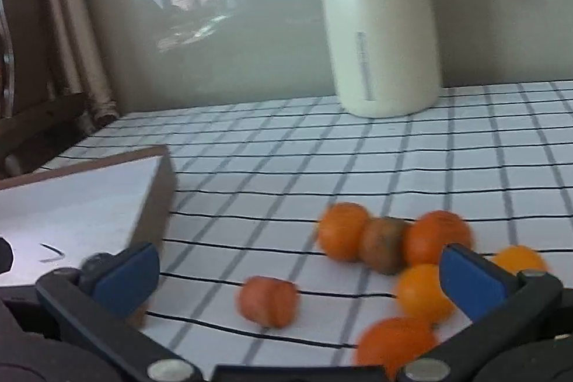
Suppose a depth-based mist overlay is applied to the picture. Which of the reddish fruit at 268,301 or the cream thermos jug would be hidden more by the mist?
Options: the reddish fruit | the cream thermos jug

the cream thermos jug

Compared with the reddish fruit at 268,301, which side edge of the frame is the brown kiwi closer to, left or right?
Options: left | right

right

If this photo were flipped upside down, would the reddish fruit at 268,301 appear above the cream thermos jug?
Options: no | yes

yes

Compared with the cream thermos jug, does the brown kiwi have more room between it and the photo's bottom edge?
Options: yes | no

no

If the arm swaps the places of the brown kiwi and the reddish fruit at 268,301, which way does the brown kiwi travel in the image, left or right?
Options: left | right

left

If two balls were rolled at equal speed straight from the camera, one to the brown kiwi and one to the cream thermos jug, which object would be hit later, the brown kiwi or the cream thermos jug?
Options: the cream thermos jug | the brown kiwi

the cream thermos jug

